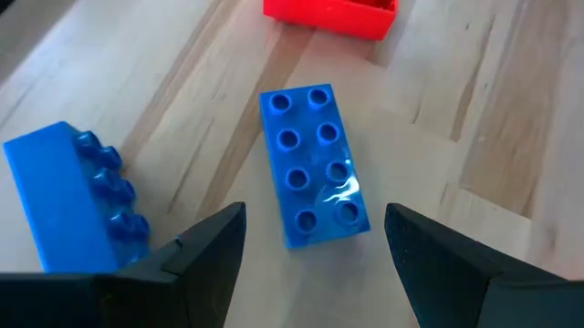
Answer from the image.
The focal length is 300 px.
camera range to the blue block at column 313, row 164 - 114 millimetres
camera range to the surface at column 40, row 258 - 89 millimetres
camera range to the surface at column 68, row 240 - 90 millimetres
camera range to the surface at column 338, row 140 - 117 millimetres
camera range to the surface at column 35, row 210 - 92 millimetres
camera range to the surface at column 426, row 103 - 151 millimetres
